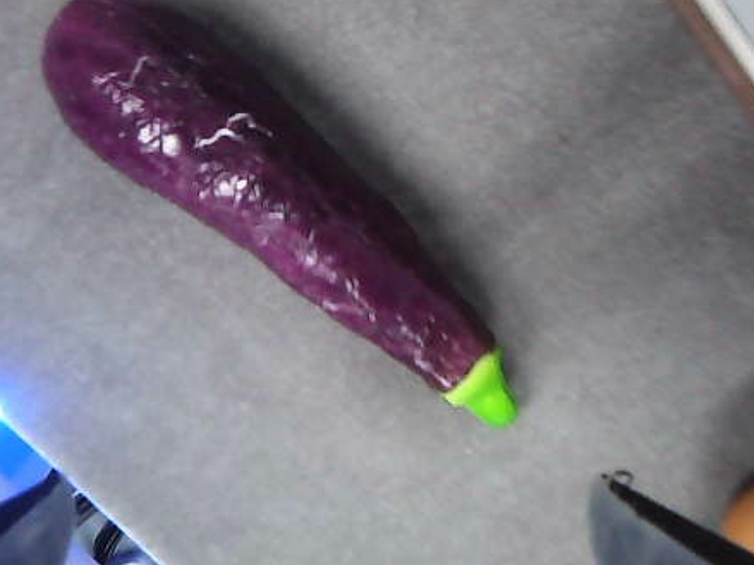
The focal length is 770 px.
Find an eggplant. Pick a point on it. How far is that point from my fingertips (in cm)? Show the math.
Where the fingertips would meet: at (337, 493), depth ≈ 13.4 cm
Eggplant: at (150, 90), depth ≈ 19.0 cm
Ahead = object depth − fingertip depth = 19.0 − 13.4 = 5.6 cm
Right of the fingertips ≈ -4.6 cm
Down from the fingertips ≈ -8.8 cm
Distance = √(ahead² + right² + down²) = √(5.6² + (-4.6)² + (-8.8)²) = 11.4 cm
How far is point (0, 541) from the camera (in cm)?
9.0
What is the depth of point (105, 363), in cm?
25.4
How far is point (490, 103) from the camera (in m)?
0.226
